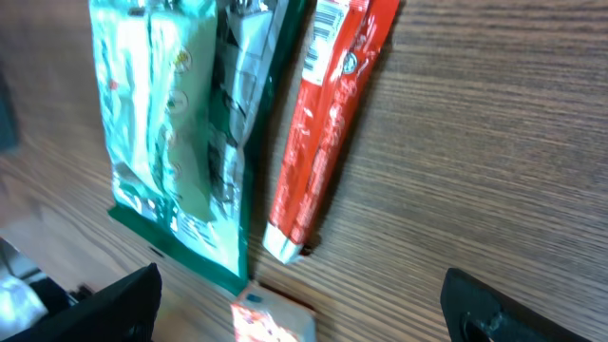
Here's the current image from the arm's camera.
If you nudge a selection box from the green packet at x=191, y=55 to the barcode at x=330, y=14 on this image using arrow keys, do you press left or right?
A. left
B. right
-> B. right
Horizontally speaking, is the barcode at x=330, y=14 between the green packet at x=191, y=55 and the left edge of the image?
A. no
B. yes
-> A. no
